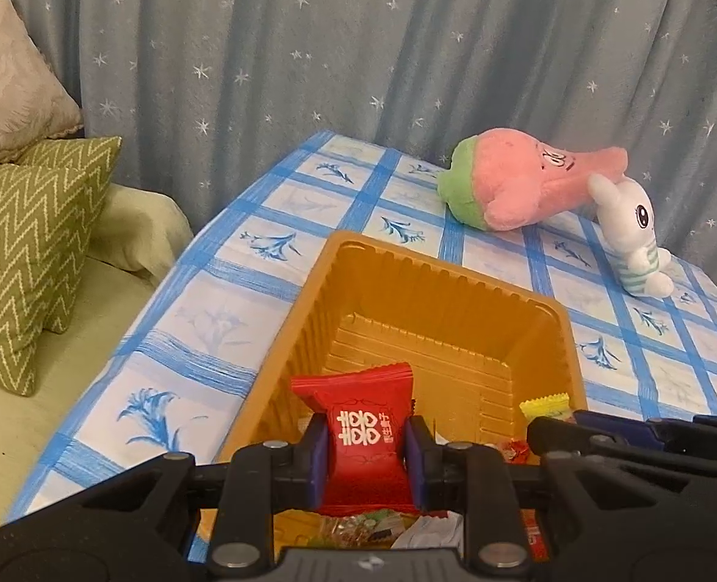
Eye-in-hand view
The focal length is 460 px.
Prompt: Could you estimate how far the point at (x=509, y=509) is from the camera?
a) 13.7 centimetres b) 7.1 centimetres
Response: b

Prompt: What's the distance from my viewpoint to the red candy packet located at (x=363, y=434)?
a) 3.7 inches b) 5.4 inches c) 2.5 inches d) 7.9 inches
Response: b

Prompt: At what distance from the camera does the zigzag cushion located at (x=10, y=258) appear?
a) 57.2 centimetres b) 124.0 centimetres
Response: a

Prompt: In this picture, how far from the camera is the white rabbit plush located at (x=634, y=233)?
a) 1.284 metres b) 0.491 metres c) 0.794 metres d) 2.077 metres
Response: b

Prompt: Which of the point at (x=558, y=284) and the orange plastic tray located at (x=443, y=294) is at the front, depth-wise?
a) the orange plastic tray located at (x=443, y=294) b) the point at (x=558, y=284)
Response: a

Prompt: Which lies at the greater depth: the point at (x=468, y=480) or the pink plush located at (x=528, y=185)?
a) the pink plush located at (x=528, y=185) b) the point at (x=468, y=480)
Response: a

